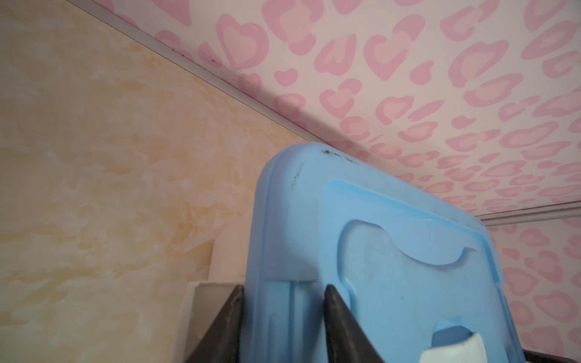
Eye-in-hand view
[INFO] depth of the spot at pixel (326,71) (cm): 31
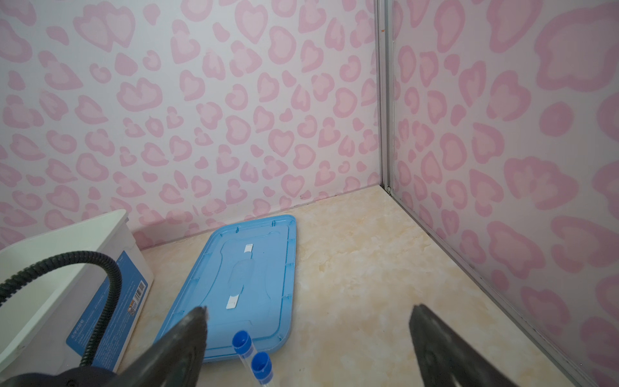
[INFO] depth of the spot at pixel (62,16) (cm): 44
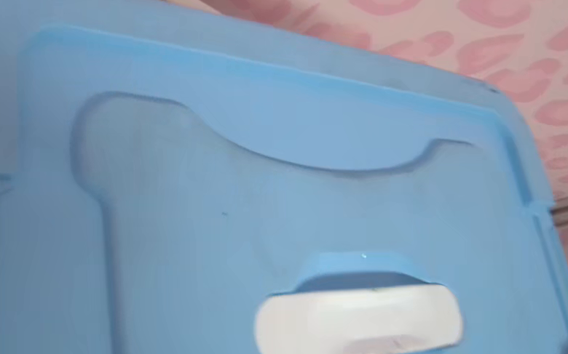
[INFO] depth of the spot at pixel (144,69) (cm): 19
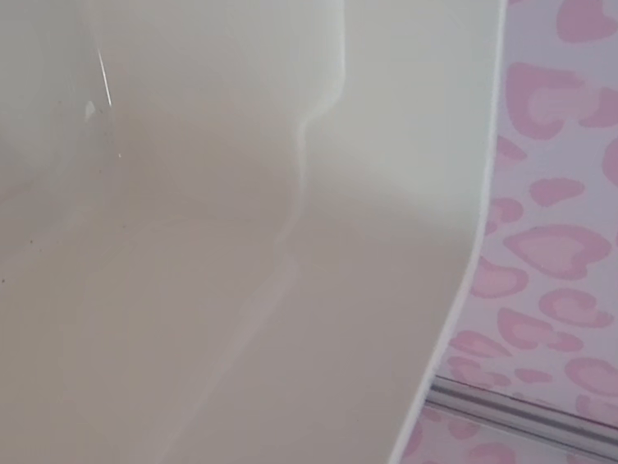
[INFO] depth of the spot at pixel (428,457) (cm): 84
